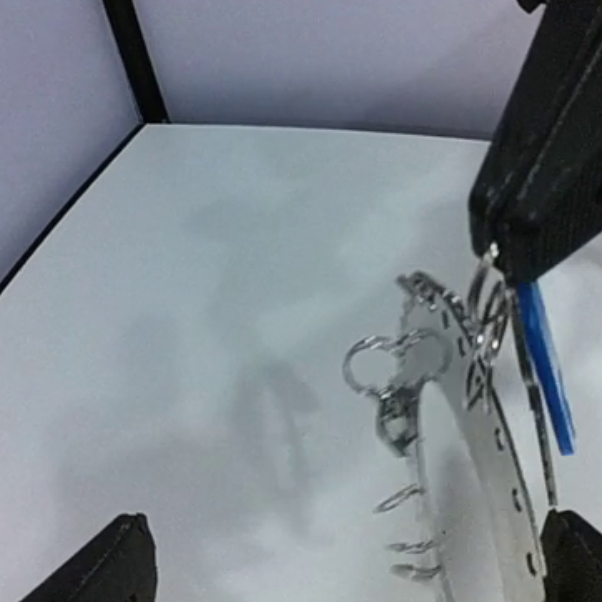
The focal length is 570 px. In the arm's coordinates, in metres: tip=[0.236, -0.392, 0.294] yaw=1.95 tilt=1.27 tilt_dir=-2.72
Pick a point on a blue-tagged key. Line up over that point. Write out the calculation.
Blue-tagged key: at (532, 310)
Spot straight below the gripper: below the image
Error right in the image ≈ 0.035 m
Error up in the image ≈ 0.022 m
Image right, in the arm's axes = (cos(yaw), sin(yaw)) = (cos(1.95), sin(1.95)) = (-0.370, 0.929)
Image up, in the arm's axes = (-sin(yaw), cos(yaw)) = (-0.929, -0.370)
Move = error right * image right + error up * image up = 0.035 * (-0.370, 0.929) + 0.022 * (-0.929, -0.370) = (-0.033, 0.024) m
Goal = tip + move = (0.236, -0.392) + (-0.033, 0.024) = (0.203, -0.368) m
Distance to move = sqrt((-0.033)^2 + 0.024^2) = 0.041 m
Already lined up (within 0.02 m)? 0.041 >= 0.02, so no
